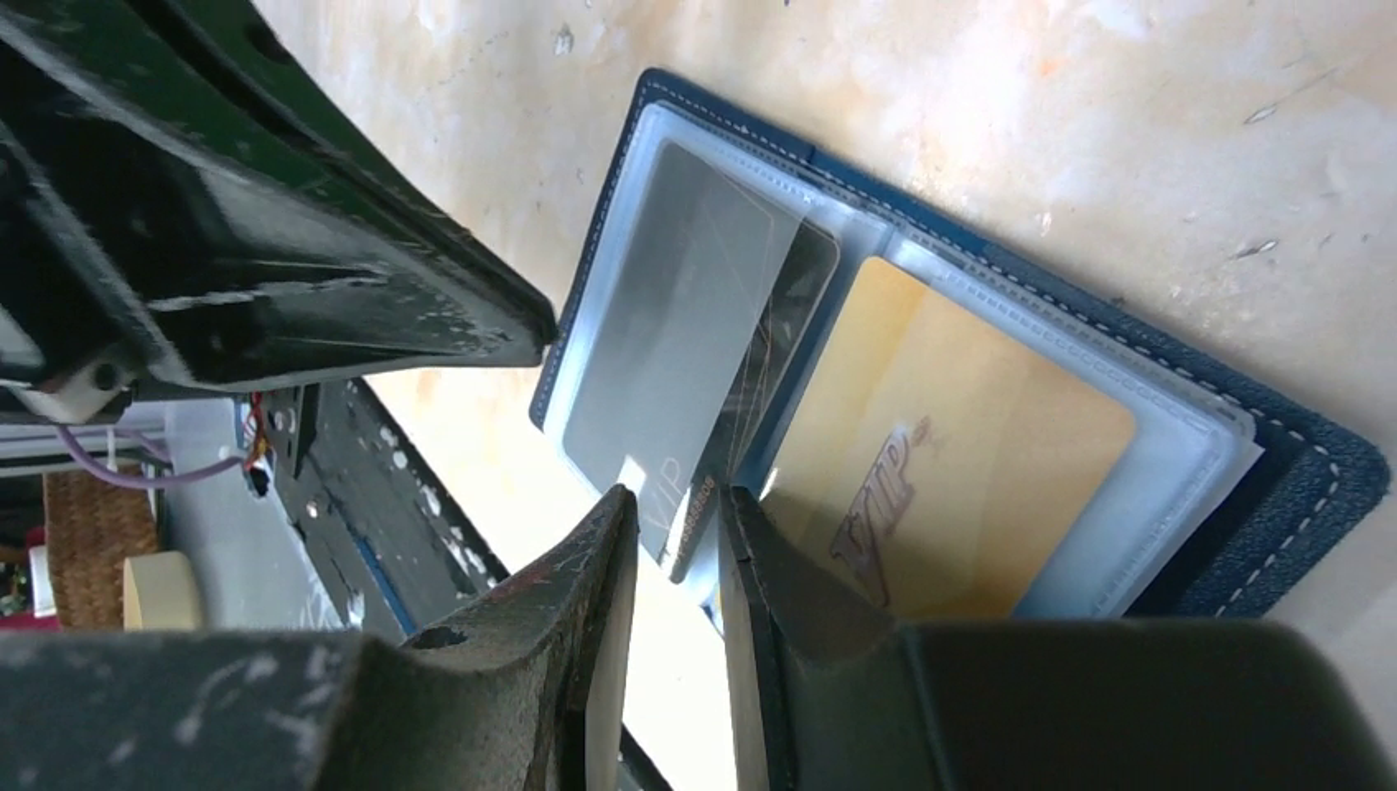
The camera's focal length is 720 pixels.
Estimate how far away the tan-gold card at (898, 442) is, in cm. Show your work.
Physical size ≈ 5.0 cm
Endpoints: (807, 387), (1059, 540)
Apparent size = √((1059 - 807)² + (540 - 387)²) = 295 px
Depth = focal length · physical size / apparent size = 720 · 5.0 / 295 = 12.2 cm
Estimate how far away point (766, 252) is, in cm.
14.5
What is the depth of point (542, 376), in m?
0.21
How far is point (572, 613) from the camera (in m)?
0.08
